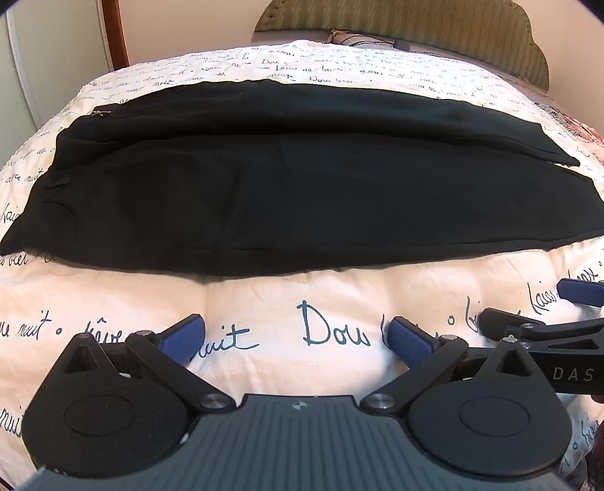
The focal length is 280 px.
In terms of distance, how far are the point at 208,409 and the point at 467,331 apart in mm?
185

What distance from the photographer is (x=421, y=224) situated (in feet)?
0.693

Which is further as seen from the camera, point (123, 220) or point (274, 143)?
point (274, 143)

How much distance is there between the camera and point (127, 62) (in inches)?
43.88

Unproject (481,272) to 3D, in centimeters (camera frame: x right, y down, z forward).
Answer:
(15.6, 1.6, 20.3)

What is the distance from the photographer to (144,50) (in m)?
1.096

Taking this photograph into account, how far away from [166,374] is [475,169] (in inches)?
13.25

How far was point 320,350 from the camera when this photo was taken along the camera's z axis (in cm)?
16.1

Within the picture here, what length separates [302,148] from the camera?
0.266 metres

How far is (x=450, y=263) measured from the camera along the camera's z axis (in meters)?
0.207

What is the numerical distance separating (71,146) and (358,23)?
1468 mm

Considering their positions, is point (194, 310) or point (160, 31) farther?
point (160, 31)

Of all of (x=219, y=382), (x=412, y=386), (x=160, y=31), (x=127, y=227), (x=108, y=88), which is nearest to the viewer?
(x=412, y=386)

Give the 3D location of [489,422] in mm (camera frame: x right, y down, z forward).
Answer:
(45, 40, 46)

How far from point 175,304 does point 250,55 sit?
2.192 ft

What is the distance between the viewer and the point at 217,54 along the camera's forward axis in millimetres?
618

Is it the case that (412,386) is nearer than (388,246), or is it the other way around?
(412,386)

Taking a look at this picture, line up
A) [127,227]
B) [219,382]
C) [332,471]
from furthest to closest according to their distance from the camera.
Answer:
[127,227] > [219,382] > [332,471]

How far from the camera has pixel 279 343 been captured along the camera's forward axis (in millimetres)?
165

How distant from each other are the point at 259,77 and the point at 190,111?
0.248 metres

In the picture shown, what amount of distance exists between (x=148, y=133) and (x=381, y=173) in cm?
25.5

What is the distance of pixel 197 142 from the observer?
0.269 m

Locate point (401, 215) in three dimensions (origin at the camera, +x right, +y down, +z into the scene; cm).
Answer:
(8.2, -3.0, 21.2)
